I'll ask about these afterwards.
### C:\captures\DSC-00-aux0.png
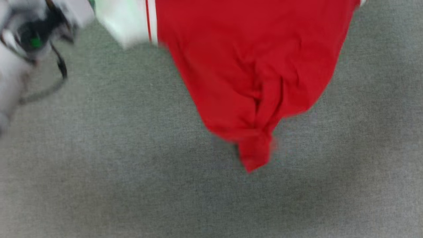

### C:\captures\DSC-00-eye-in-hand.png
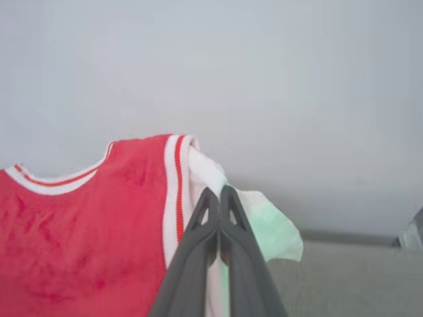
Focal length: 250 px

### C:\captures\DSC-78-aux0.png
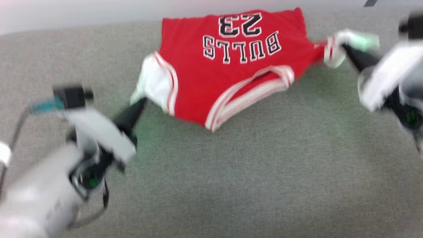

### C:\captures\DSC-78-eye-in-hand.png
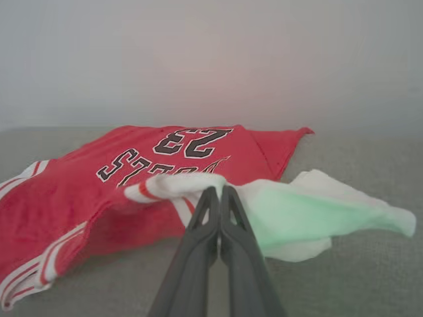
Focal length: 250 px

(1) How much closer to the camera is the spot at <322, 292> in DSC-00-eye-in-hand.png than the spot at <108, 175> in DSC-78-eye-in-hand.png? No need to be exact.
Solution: 5cm
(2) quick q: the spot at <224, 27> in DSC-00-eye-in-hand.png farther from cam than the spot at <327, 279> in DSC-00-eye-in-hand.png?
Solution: no
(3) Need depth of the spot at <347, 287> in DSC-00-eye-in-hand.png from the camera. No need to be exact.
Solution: 26cm
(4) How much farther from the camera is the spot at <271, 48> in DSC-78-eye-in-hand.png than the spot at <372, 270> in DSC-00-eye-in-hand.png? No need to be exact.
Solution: 8cm
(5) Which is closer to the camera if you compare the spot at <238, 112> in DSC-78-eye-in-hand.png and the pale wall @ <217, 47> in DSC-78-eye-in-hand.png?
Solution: the pale wall @ <217, 47> in DSC-78-eye-in-hand.png
